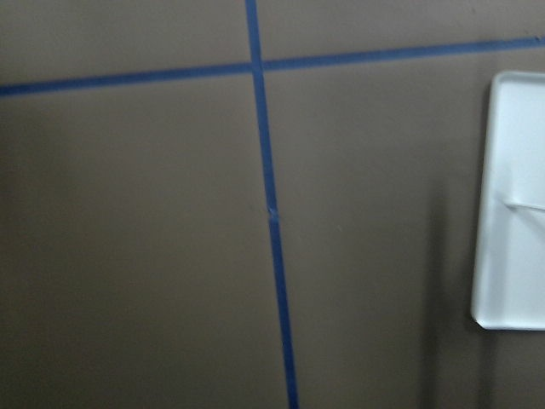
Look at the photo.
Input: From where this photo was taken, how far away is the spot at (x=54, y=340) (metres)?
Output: approximately 0.378 m
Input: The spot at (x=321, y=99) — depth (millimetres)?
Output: approximately 366 mm
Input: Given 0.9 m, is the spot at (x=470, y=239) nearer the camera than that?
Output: yes
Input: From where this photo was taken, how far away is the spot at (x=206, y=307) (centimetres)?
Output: approximately 38.1 cm
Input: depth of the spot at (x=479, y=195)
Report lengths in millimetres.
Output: approximately 381 mm
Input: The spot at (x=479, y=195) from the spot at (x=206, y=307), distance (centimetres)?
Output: approximately 28.4 cm
